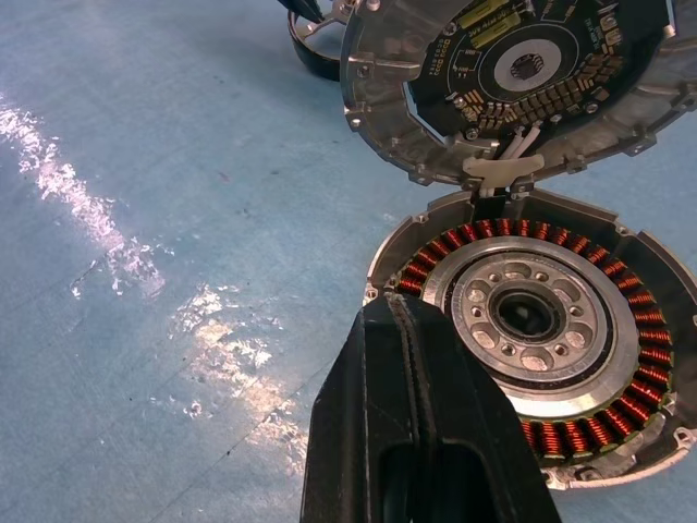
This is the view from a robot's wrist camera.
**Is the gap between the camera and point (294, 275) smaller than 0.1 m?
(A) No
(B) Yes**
A

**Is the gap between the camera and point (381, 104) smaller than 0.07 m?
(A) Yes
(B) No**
B

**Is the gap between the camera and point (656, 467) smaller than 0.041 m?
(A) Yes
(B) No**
B

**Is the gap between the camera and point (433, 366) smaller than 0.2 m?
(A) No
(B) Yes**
B

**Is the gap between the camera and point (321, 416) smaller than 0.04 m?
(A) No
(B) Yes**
A

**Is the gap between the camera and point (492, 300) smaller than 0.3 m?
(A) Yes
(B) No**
A

